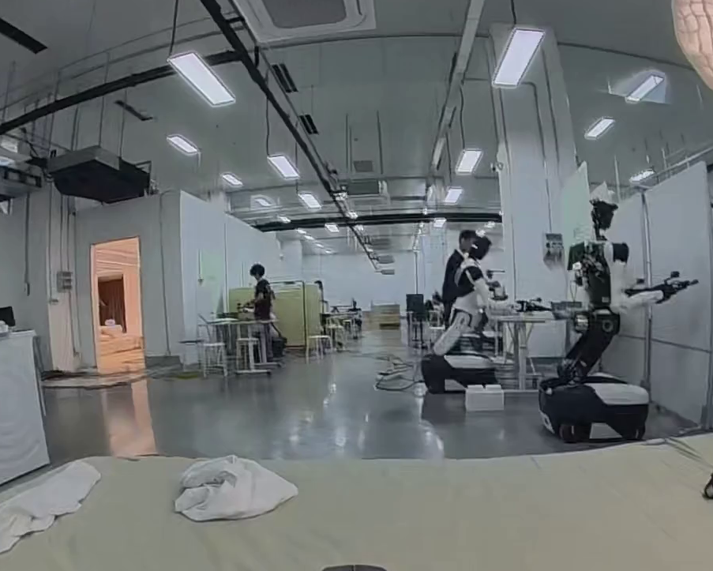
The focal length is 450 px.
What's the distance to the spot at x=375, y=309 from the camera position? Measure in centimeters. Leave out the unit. 747.4
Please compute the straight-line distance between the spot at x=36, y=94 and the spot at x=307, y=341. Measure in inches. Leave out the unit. 235.1
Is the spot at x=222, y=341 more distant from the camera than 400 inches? No
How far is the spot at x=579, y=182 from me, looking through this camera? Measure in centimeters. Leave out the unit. 388.2
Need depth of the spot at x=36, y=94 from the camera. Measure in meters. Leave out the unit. 5.505
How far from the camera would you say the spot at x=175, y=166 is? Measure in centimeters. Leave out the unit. 753.6
